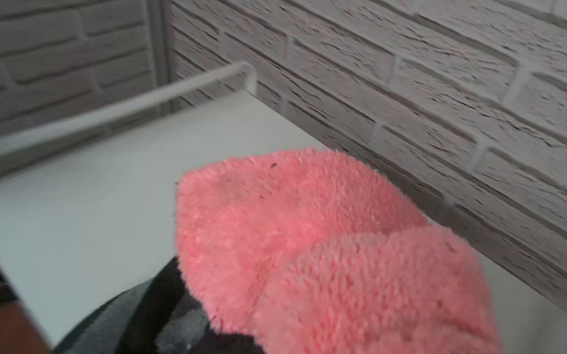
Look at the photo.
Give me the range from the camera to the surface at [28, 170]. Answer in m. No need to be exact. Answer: 0.25m
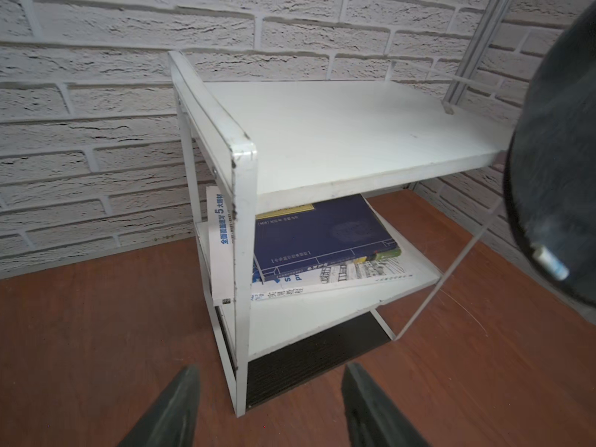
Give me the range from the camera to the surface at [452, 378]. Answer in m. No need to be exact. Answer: 0.44m
